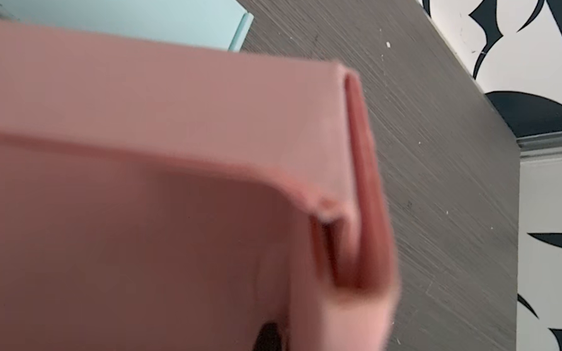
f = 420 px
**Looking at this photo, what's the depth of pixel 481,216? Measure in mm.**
roughly 597 mm

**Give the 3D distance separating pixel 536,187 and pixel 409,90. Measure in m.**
roughly 0.404 m

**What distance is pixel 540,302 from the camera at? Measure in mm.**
roughly 677 mm

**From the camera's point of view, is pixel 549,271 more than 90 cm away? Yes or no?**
no

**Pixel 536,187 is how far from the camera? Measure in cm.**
roughly 75.0 cm

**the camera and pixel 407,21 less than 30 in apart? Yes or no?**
yes

